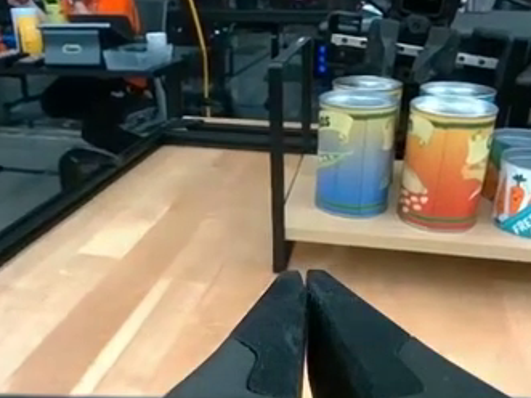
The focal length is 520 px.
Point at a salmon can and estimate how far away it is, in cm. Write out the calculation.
Position in the image: (451, 122)
Opposite edges: (438, 230), (454, 98)
Size in pixels = √((454 - 438)² + (230 - 98)²) = 133 px
Actual size ≈ 11.0 cm
Depth = focal length · actual size / size in pixels = 520 · 11.0 / 133 = 43.0 cm
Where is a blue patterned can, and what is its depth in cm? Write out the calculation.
Position in the image: (355, 114)
Opposite edges: (350, 215), (359, 93)
Size in pixels = √((359 - 350)² + (215 - 93)²) = 122 px
Actual size ≈ 10.5 cm
Depth = focal length · actual size / size in pixels = 520 · 10.5 / 122 = 44.8 cm
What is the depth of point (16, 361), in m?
0.353
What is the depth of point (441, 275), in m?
0.457
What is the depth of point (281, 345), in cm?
7.1
